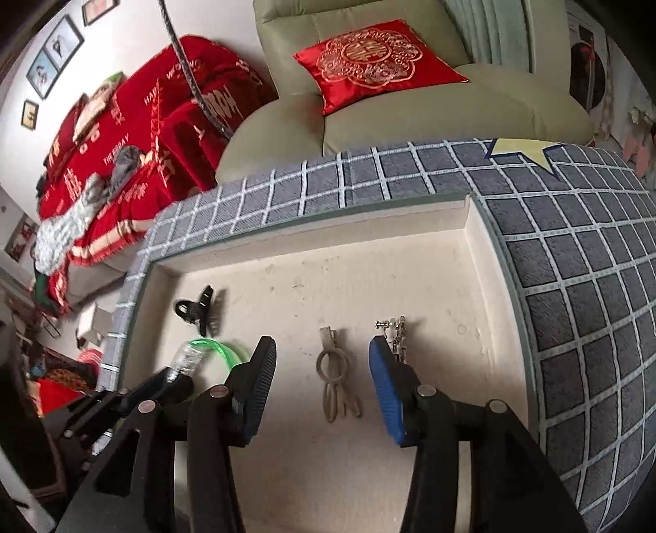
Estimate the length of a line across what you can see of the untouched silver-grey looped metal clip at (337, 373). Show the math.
Real span ≈ 1.8 cm
Edge pixels: (320, 377), (350, 370)
Span in pixels = √((350 - 320)² + (377 - 370)²) = 31 px
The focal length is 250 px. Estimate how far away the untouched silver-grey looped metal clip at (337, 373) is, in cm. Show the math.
Distance = focal length · real span / span in pixels = 250 · 1.8 / 31 = 14.5 cm
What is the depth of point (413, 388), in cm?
7.9
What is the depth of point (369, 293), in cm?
15.9
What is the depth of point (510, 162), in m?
0.176
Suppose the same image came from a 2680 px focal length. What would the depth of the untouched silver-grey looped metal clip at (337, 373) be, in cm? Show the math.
Distance = focal length · real span / span in pixels = 2680 · 1.8 / 31 = 155.6 cm
